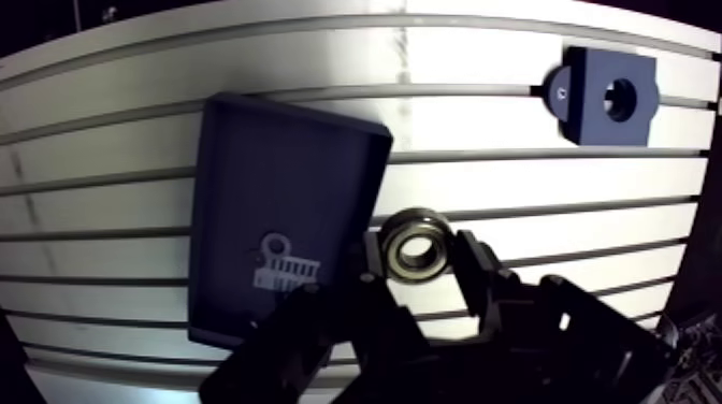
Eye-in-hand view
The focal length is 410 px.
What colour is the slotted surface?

The slotted surface is white.

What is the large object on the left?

It is a shallow, dark blue tray.

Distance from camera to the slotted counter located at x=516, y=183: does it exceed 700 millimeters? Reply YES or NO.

NO

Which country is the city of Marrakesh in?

Morocco

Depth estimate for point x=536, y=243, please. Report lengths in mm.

about 332 millimeters

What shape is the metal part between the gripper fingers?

A round ring

